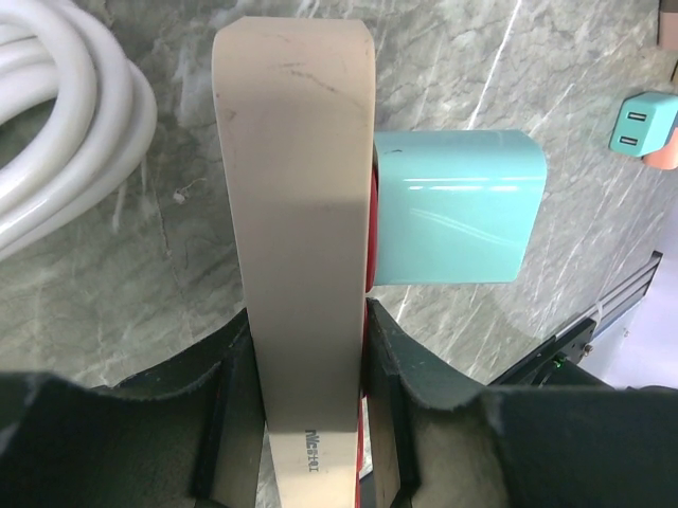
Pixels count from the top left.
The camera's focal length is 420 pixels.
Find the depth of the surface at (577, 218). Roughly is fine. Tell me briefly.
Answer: The surface at (577, 218) lies at roughly 35 cm from the camera.
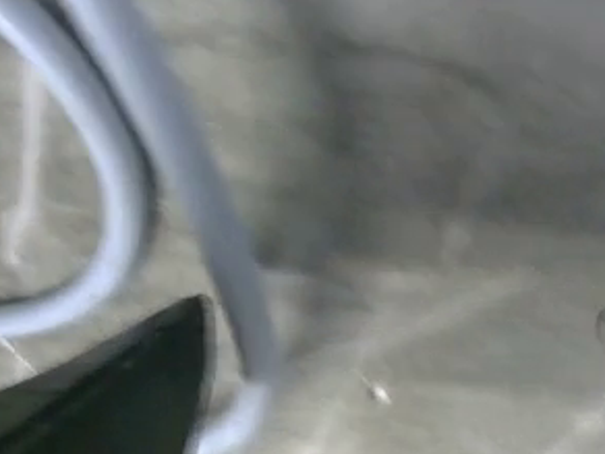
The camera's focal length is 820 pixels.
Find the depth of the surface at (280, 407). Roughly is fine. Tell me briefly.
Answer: The surface at (280, 407) lies at roughly 20 cm from the camera.
